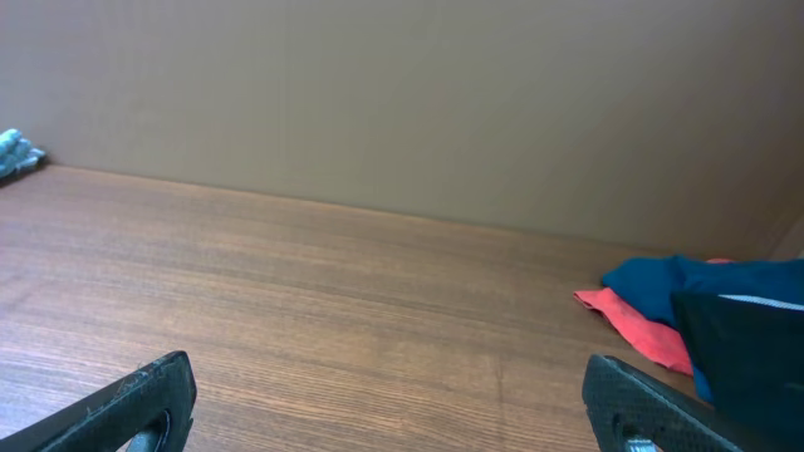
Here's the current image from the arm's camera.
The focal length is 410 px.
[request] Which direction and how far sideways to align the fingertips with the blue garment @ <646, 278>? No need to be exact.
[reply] 0.27 m right
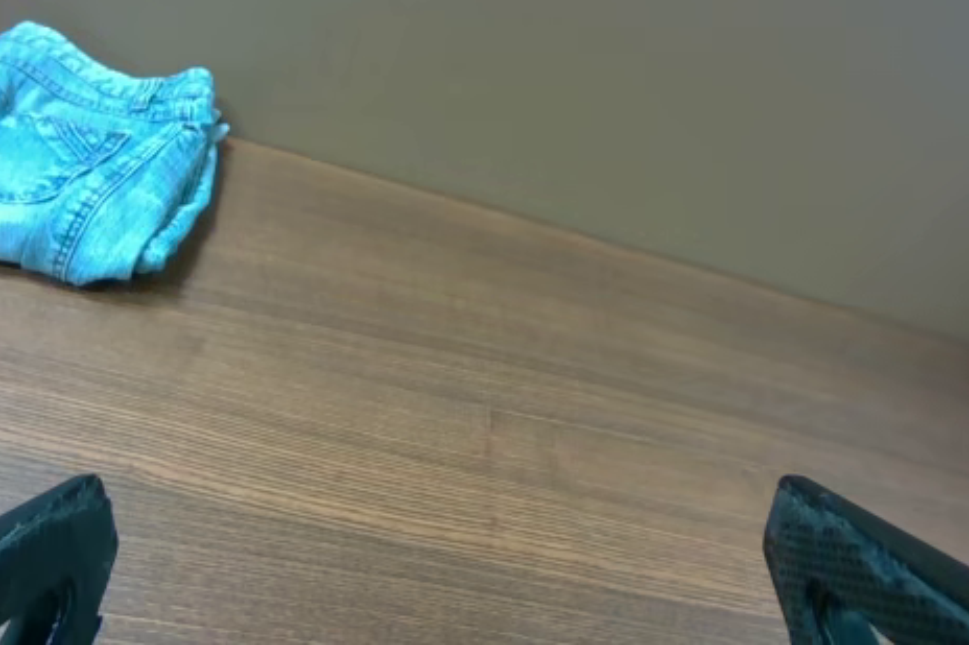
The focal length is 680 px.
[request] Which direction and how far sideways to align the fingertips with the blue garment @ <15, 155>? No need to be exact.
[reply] 0.27 m left
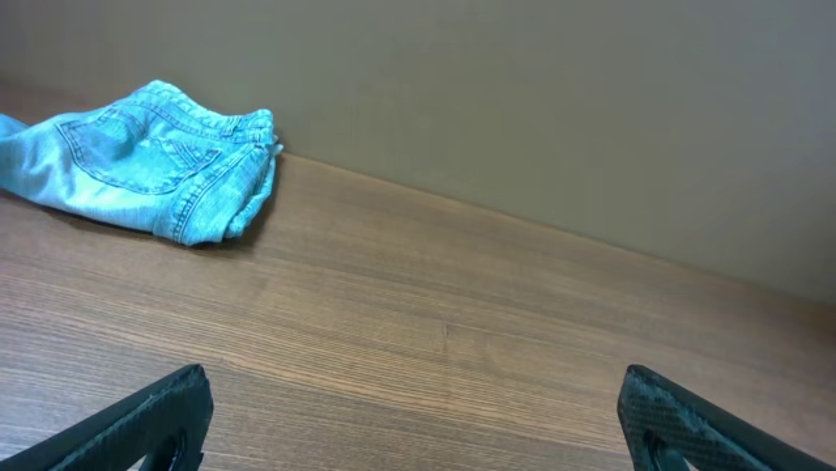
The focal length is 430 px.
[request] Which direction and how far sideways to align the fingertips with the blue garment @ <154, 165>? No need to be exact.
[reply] 0.26 m left
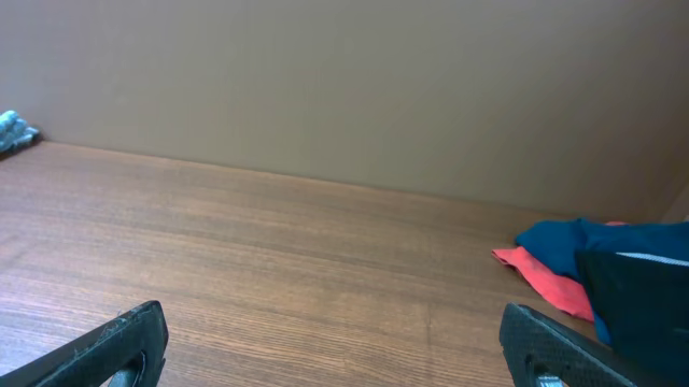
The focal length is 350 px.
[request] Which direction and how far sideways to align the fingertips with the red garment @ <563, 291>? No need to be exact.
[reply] 0.25 m right
